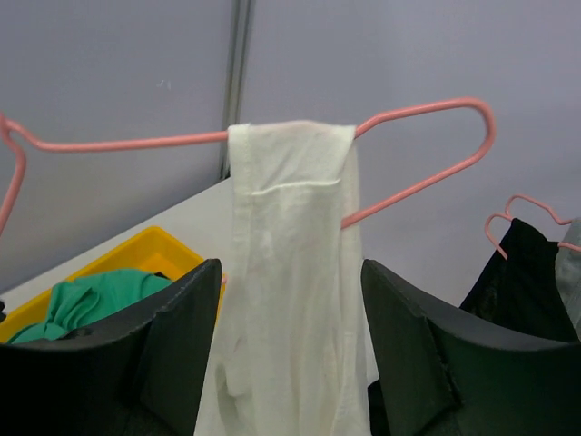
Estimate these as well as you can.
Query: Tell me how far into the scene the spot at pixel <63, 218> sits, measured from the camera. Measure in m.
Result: 0.662 m, roughly.
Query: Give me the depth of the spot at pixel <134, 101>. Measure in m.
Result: Around 0.643 m.
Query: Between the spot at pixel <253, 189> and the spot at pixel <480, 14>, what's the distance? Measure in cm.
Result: Just about 51.2 cm.
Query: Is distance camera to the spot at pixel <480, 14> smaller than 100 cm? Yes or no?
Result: Yes.
